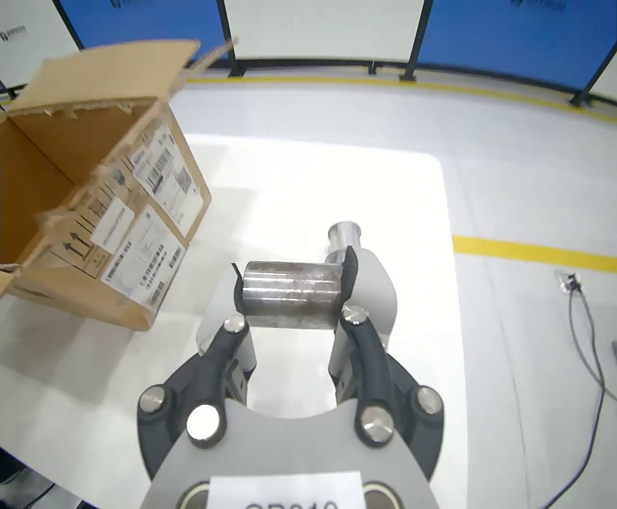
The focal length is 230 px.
Of the two, the short steel cylinder @ (289,301) and the small spool @ (345,234), which one is farther back? Use a full sentence.
Answer:
Of the short steel cylinder @ (289,301) and the small spool @ (345,234), the more remote from the camera is the small spool.
From where the camera stands, is the spot at pixel (411,21) or the spot at pixel (251,319) closer? Use a full sentence.
Answer:
Between the spot at pixel (411,21) and the spot at pixel (251,319), the one closer to the camera is the spot at pixel (251,319).
Give the depth of the spot at pixel (536,162) relative to the camera. Roughly is fine. Use a full sentence.
Answer:
Relative to the camera, the spot at pixel (536,162) sits at a depth of 136 centimeters.
Checking: how far is the spot at pixel (490,53) from my camera right now? Roughly is fine. Use a full sentence.
Answer:
Seen from the camera, the spot at pixel (490,53) lies at a depth of 166 centimeters.
Which has more distance from the camera: the spot at pixel (192,136) or the spot at pixel (93,442)? Use a full sentence.
Answer:
Between the spot at pixel (93,442) and the spot at pixel (192,136), the more distant from the lens is the spot at pixel (192,136).
Let me know the depth of the spot at pixel (433,340). Roughly is fine. Use a full sentence.
Answer:
From where the picture was taken, the spot at pixel (433,340) is about 27 centimeters away.
